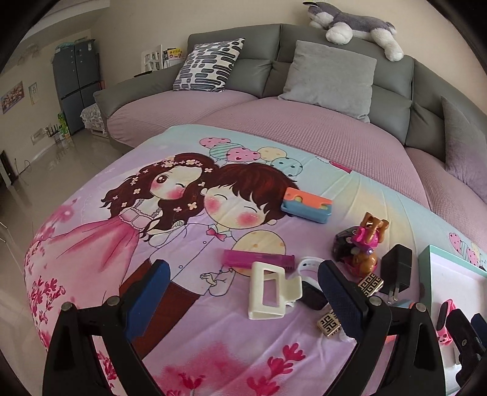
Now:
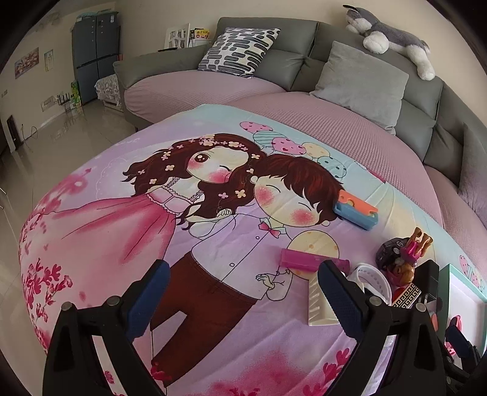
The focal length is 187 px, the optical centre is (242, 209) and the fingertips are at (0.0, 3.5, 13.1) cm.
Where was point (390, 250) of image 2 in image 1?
[342, 240]
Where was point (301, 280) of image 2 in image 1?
[243, 277]
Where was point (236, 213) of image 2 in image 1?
[188, 223]
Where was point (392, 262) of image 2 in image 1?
[349, 252]
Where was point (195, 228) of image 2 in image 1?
[153, 239]
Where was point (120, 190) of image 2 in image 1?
[99, 214]
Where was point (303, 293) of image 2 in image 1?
[244, 289]
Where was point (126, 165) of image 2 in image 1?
[104, 193]
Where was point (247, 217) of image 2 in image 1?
[197, 226]
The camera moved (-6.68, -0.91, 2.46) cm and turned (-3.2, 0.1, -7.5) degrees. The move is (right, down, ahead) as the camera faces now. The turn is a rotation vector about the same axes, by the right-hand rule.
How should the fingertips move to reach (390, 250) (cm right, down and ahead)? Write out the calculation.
Same point in image 1: (342, 240)
Lens distortion: too large to triangulate
Depth by eye ≈ 16.6 cm
Right of the camera ≈ 17.4 cm
Down from the camera ≈ 4.8 cm
Offset = (right, down, depth) - fingertips = (17.4, 4.8, 16.6) - (0.0, 3.5, 13.1) = (17.4, 1.3, 3.5) cm
Between the fingers? no
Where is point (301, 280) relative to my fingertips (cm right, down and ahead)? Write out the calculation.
Same point in image 1: (243, 277)
Lens distortion: too large to triangulate
Depth by eye ≈ 17.0 cm
Right of the camera ≈ 5.8 cm
Down from the camera ≈ 7.0 cm
Offset = (right, down, depth) - fingertips = (5.8, 7.0, 17.0) - (0.0, 3.5, 13.1) = (5.8, 3.5, 3.9) cm
Between the fingers? no
